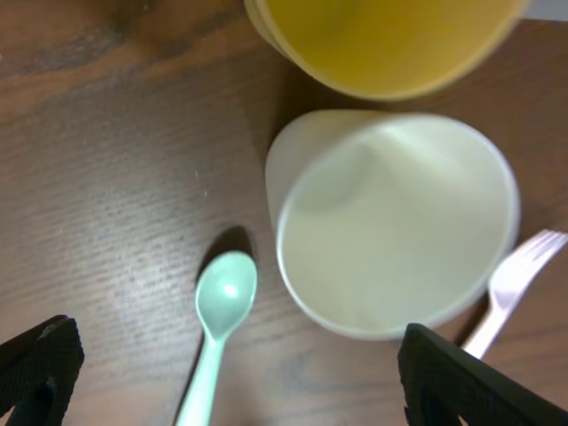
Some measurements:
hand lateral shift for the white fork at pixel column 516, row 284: Right by 168 mm
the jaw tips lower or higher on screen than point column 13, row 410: Higher
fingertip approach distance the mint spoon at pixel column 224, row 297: 98 mm
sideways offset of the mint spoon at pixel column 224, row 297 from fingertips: Left by 6 mm
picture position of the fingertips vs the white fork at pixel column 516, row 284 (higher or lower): Lower
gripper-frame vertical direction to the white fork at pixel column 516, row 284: Down
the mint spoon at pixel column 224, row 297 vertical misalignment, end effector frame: Down by 58 mm
